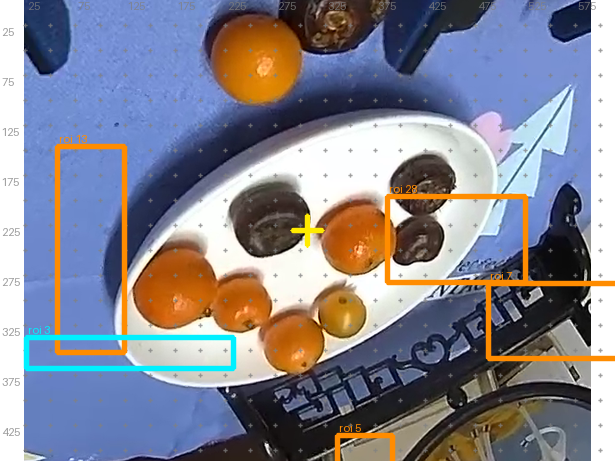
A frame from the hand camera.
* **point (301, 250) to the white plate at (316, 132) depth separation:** 0.121 metres.
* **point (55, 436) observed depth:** 0.418 metres.
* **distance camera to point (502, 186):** 0.416 metres.
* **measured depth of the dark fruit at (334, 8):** 0.197 metres.
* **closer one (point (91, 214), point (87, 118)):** Point (87, 118).
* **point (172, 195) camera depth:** 0.264 metres.
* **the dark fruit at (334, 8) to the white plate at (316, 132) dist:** 0.053 metres.
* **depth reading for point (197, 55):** 0.208 metres.
